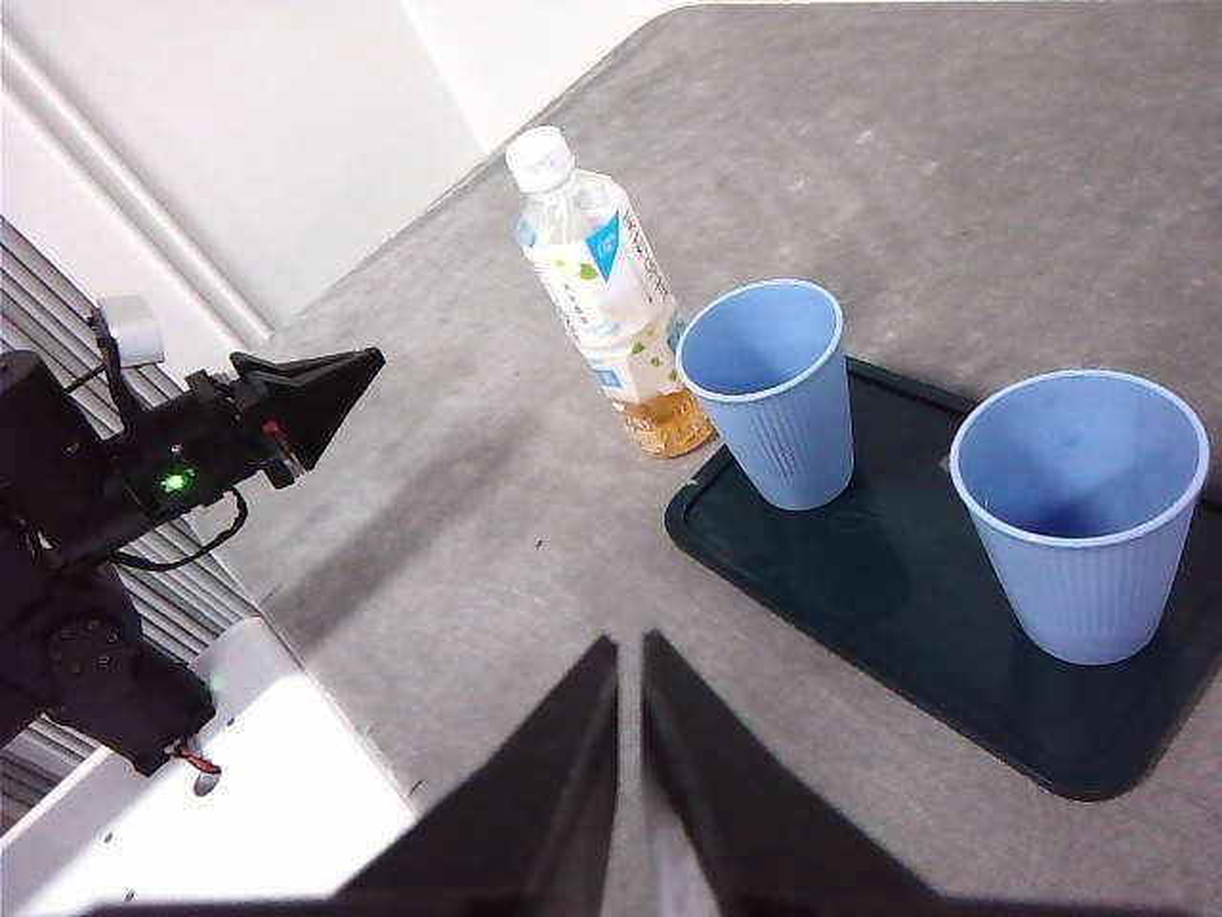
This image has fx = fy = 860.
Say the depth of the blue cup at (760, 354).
0.46 m
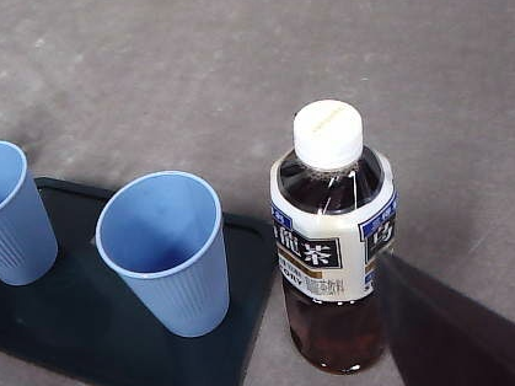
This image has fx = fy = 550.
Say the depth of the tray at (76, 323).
0.43 m
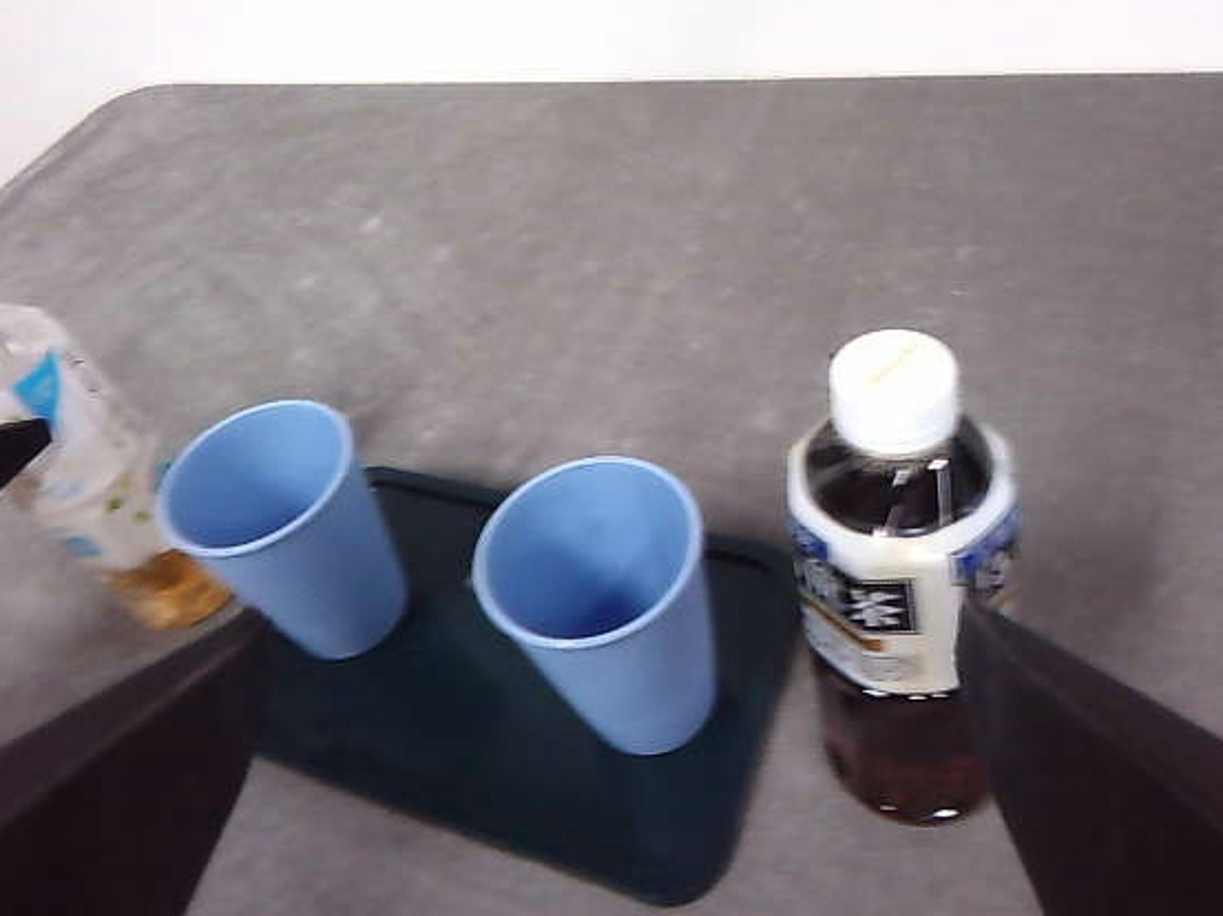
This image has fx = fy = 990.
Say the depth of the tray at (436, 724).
0.43 m
